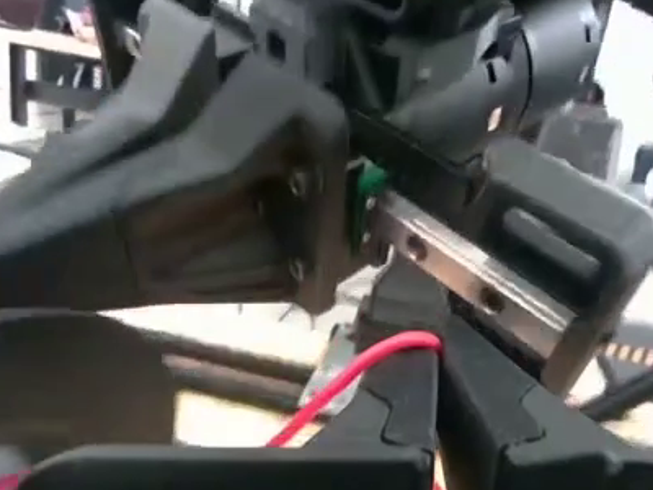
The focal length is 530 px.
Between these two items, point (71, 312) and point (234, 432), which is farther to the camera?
point (234, 432)

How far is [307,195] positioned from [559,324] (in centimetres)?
6.0

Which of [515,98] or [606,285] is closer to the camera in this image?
[606,285]

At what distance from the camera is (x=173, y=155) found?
4.61 inches

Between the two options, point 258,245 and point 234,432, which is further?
point 234,432

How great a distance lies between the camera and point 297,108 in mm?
112

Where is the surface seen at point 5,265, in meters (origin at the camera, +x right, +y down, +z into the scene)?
(-0.057, 0.004, 0.101)

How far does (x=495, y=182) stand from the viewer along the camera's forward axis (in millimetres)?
111

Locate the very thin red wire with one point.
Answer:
(358, 371)

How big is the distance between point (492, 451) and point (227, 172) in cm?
7.4

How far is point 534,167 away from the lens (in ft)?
0.365

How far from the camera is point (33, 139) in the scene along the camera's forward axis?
306.4 cm

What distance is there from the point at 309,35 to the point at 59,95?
3.569m

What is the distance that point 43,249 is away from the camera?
103 mm

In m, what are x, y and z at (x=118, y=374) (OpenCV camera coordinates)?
(-0.038, 0.024, 0.103)

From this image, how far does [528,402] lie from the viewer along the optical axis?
0.213 ft

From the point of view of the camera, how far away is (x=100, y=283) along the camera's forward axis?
111mm

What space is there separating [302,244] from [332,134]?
0.029 m
